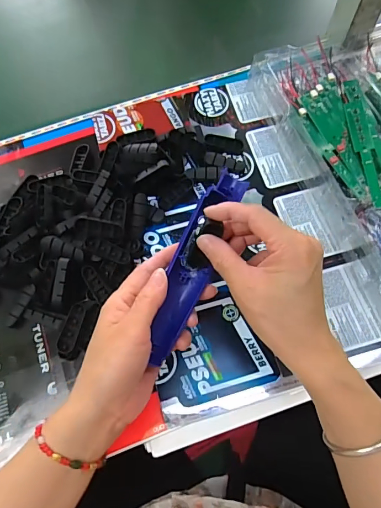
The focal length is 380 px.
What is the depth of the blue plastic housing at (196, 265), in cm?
32.0
